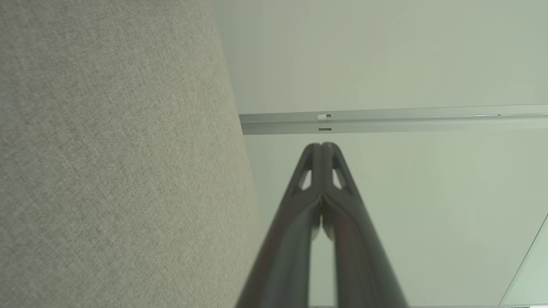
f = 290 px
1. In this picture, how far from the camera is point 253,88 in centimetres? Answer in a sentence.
The z-distance from the camera to point 253,88 is 75.5 centimeters.
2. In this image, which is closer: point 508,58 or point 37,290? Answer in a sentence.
From the camera's viewpoint, the closer of point 508,58 and point 37,290 is point 37,290.
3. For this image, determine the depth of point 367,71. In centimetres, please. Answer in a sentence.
Looking through the camera, point 367,71 is about 67.3 centimeters away.
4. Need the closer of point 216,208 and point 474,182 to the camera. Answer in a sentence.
Between point 216,208 and point 474,182, the lens is nearest to point 216,208.
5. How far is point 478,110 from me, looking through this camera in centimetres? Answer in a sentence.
Seen from the camera, point 478,110 lies at a depth of 65.7 centimeters.
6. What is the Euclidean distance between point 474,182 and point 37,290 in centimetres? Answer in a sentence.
Point 37,290 lies at a distance from point 474,182 of about 93.6 centimeters.
